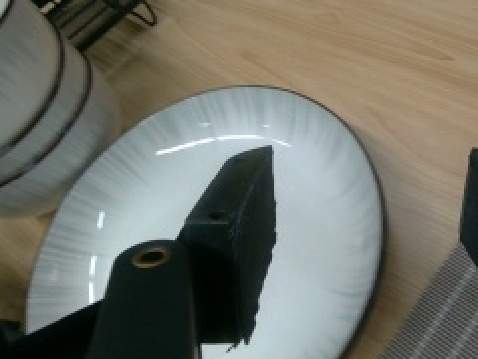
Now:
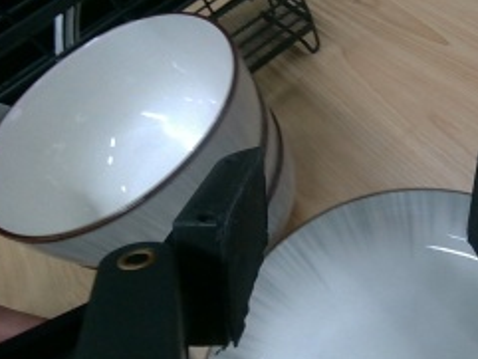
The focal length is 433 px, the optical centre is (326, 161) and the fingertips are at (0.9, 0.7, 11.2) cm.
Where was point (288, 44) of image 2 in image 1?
[119, 17]
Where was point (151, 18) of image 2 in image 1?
out of view
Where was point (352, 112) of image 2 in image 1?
[182, 63]
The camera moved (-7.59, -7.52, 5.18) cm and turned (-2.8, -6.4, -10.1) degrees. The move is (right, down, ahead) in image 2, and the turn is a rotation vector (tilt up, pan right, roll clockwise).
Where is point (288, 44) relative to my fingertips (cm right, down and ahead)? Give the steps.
Same point in image 1: (119, 17)
Lens distortion: small
Corrected for the turn = (119, 17) rotated by (2.8, 6.4, 10.1) degrees = (201, -30)
Shift in x = 201 - 288 = -87 px
Pixels from centre = 201 - 326 = -125 px
Depth = (focal length × move right - pixels from centre × move ahead) / shift = (433 × (-7.59) - (-125) × 5.18) / (-87) = (-3286.47 - (-647.5)) / (-87) = -2638.97 / (-87) = 30.3 cm
Right of the camera = (x - centre x) × depth / focal length = (288 - 326) × 30.3 / 433 = -2.7 cm
Down from the camera = (y - centre y) × depth / focal length = (44 - 161) × 30.3 / 433 = -8.2 cm
From the fingertips = (right, down, depth) - fingertips = (-2.7, -8.2, 30.3) - (0.9, 0.7, 11.2) = (-3.6, -8.9, 19.1) cm
If I closed now, would that point be between the fingertips? no
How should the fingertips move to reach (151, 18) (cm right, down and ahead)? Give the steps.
Same point in image 1: out of view, so can't triangulate
Depth by eye ≈ 20.1 cm
Right of the camera = (x - centre x) × depth / focal length = (151 - 326) × 20.1 / 433 = -8.1 cm
Down from the camera = (y - centre y) × depth / focal length = (18 - 161) × 20.1 / 433 = -6.6 cm
From the fingertips = (right, down, depth) - fingertips = (-8.1, -6.6, 20.1) - (0.9, 0.7, 11.2) = (-9.0, -7.3, 8.9) cm
If I closed now, would that point be between the fingertips? no
